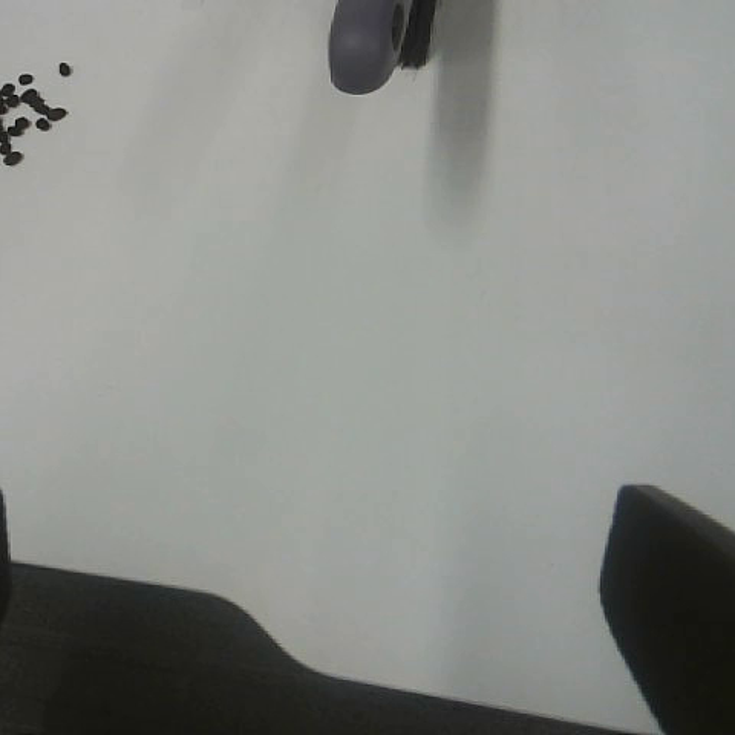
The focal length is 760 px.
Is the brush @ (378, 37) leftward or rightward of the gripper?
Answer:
Hmm, right.
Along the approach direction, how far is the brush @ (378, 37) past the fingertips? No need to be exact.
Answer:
Approximately 22 centimeters.
